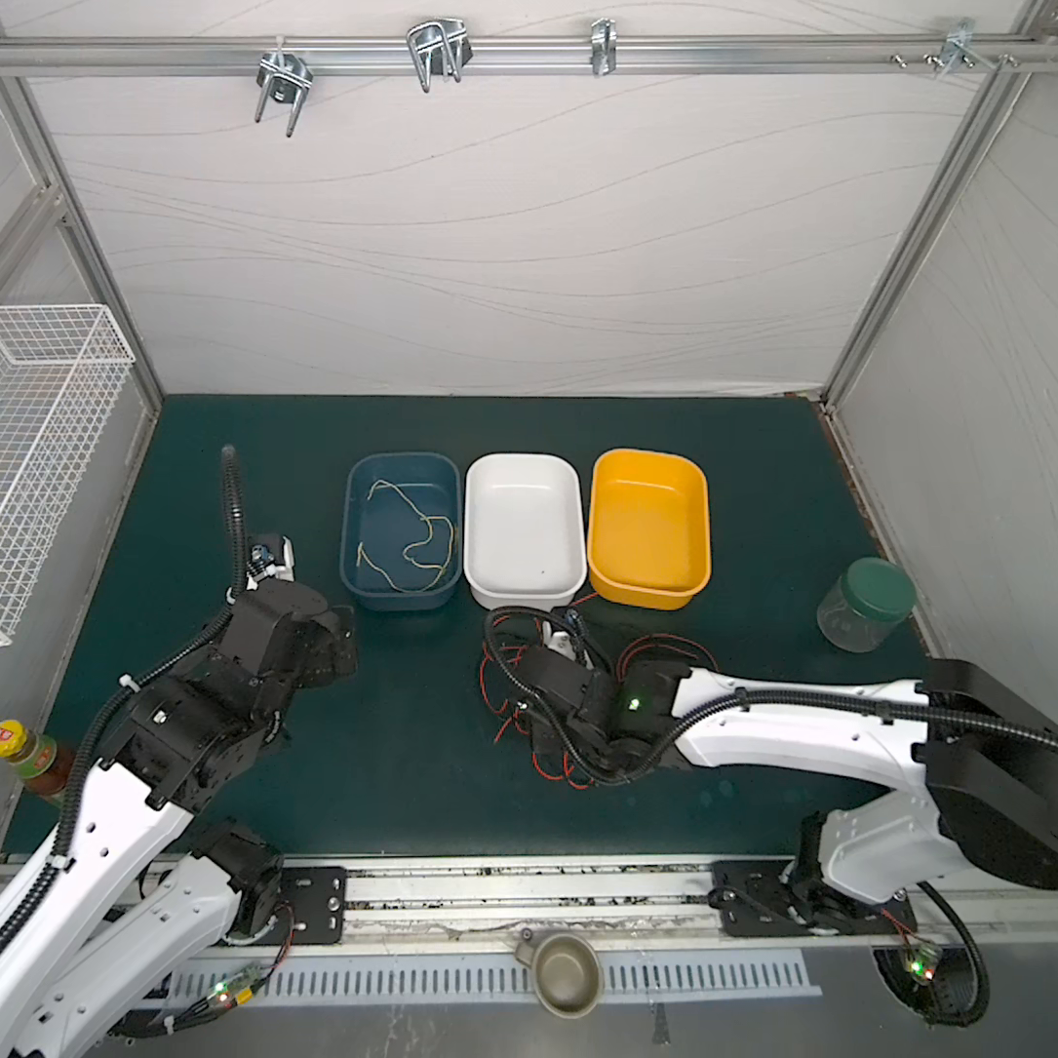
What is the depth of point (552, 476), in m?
1.07
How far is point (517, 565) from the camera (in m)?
1.02
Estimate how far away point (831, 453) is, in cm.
117.3
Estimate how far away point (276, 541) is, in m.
0.64
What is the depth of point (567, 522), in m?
1.07
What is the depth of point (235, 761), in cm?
48.8
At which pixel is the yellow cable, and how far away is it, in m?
(427, 519), 1.067 m
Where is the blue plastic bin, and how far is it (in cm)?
(400, 525), 106.6 cm
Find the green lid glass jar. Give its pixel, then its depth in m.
(854, 614), 0.881 m
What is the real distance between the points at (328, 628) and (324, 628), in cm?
0.3
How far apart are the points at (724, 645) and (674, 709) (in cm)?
41.5
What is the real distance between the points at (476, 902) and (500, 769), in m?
0.14
